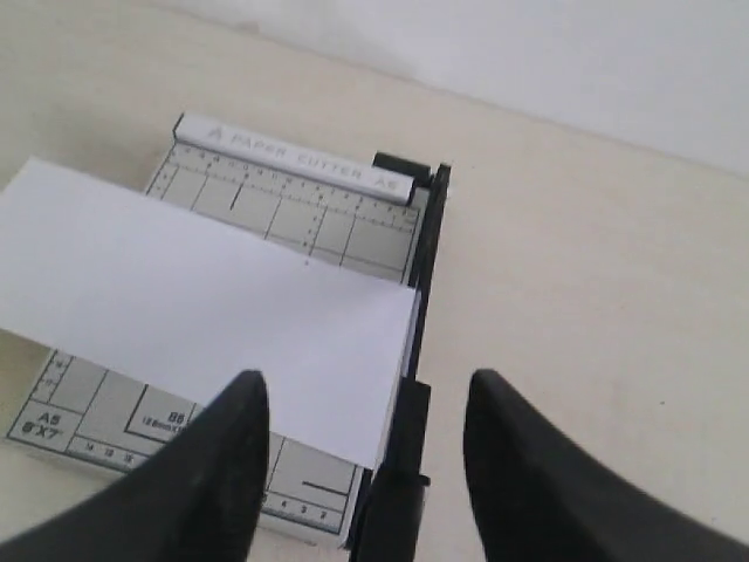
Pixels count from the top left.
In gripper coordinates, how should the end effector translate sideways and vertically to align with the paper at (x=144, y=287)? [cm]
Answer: left: 13.1, down: 6.4
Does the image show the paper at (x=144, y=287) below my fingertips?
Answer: no
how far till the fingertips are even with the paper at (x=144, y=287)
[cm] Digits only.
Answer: 21.2
